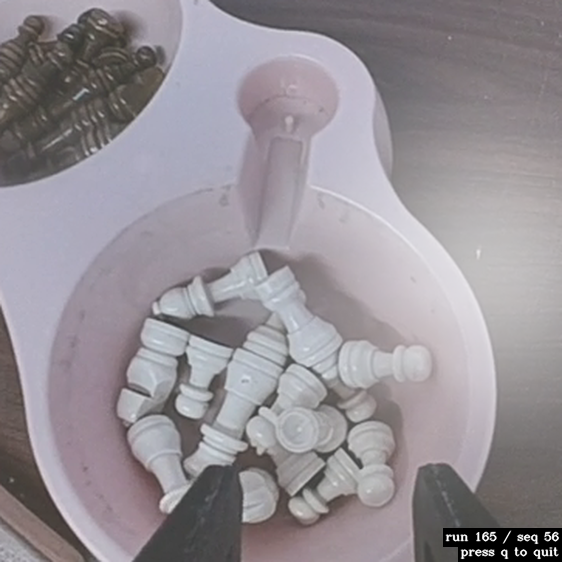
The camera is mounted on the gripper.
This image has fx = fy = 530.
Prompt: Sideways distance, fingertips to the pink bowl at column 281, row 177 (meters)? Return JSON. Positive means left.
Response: {"left_m": 0.015}

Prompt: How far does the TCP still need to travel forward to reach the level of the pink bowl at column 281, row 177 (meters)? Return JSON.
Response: {"answer_m": 0.104}

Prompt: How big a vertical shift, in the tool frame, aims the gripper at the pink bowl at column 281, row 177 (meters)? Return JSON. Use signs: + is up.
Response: {"up_m": 0.026}

